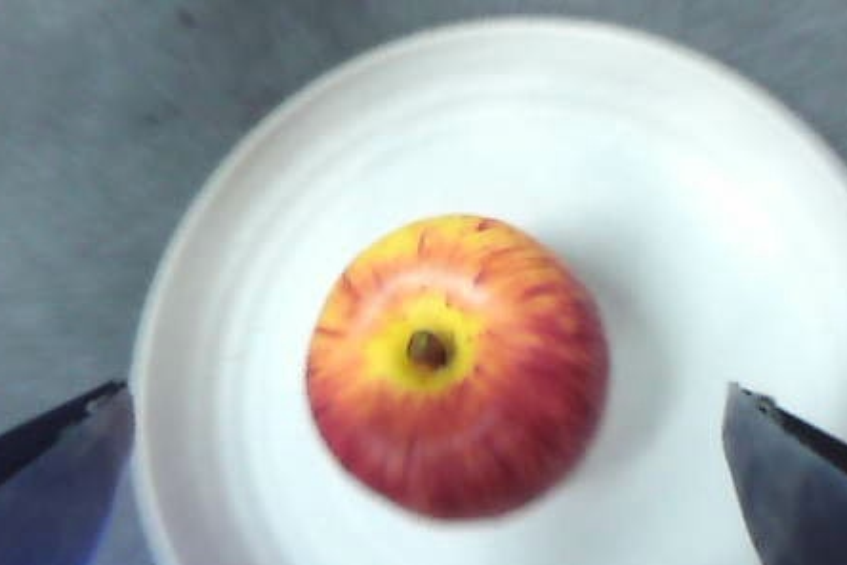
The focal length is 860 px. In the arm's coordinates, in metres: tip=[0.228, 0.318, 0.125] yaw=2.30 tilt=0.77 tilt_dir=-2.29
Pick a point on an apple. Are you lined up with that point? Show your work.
Apple: at (456, 359)
Going straight down, the gripper lands at: (492, 491)
Error right in the picture ≈ -0.003 m
Error up in the picture ≈ 0.018 m
Picture right, in the arm's axes = (cos(yaw), sin(yaw)) = (cos(2.30), sin(2.30)) = (-0.666, 0.746)
Picture up, in the arm's axes = (-sin(yaw), cos(yaw)) = (-0.746, -0.666)
Move = error right × picture right + error up × picture up = -0.003 × (-0.666, 0.746) + 0.018 × (-0.746, -0.666) = (-0.011, -0.014) m
New position = tip + move = (0.228, 0.318) + (-0.011, -0.014) = (0.217, 0.304) m
Distance to move = √((-0.011)² + (-0.014)²) = 0.018 m
Lined up (within 0.02 m)? 0.018 < 0.02, so yes
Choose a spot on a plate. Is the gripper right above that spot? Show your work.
Plate: at (739, 224)
Going straight down, the gripper lands at: (492, 491)
Error right in the picture ≈ 0.070 m
Error up in the picture ≈ 0.070 m
Picture right, in the arm's axes = (cos(yaw), sin(yaw)) = (cos(2.30), sin(2.30)) = (-0.666, 0.746)
Picture up, in the arm's axes = (-sin(yaw), cos(yaw)) = (-0.746, -0.666)
Move = error right × picture right + error up × picture up = 0.070 × (-0.666, 0.746) + 0.070 × (-0.746, -0.666) = (-0.099, 0.006) m
New position = tip + move = (0.228, 0.318) + (-0.099, 0.006) = (0.129, 0.324) m
Distance to move = √((-0.099)² + 0.006²) = 0.099 m
Lined up (within 0.02 m)? 0.099 ≥ 0.02, so no
